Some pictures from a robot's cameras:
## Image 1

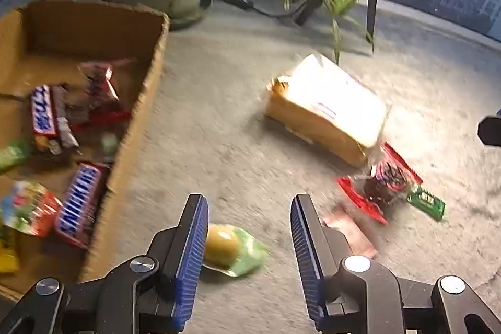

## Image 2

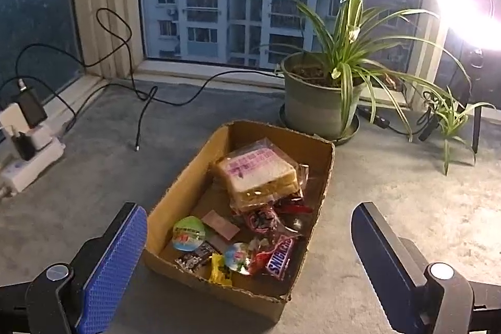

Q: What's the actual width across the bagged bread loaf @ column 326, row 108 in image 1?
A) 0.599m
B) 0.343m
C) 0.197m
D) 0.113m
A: D) 0.113m
